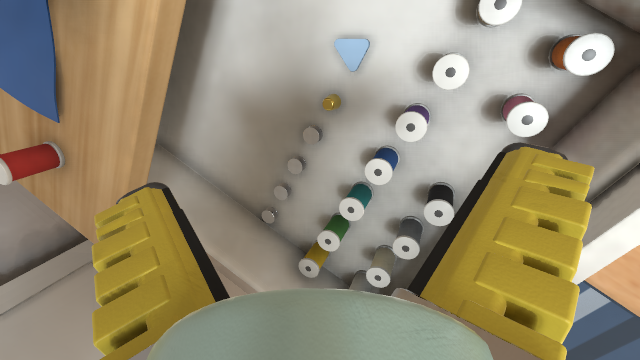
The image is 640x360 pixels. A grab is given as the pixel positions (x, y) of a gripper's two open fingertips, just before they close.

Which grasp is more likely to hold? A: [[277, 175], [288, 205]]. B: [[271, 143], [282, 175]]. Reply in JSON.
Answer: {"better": "A", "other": "misses"}

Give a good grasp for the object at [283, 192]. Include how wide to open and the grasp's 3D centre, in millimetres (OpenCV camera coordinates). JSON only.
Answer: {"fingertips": [[273, 178], [293, 201]], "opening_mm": 41, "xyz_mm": [-49, 14, 422]}

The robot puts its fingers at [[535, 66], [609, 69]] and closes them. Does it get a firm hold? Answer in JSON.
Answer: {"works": true}

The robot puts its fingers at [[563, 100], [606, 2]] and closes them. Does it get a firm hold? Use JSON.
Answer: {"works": false, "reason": "blocked"}

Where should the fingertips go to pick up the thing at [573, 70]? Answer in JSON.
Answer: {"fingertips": [[525, 39], [627, 69]]}

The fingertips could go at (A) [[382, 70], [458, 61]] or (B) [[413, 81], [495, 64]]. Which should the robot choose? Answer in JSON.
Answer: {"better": "B", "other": "finger_hits_object"}

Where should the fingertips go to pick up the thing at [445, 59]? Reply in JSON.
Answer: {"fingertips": [[424, 63], [481, 75]]}

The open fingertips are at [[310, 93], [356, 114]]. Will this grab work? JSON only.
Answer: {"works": true}

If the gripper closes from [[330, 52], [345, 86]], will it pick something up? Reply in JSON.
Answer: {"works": false, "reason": "misses"}

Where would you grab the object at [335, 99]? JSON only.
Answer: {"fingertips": [[326, 85], [340, 117]]}

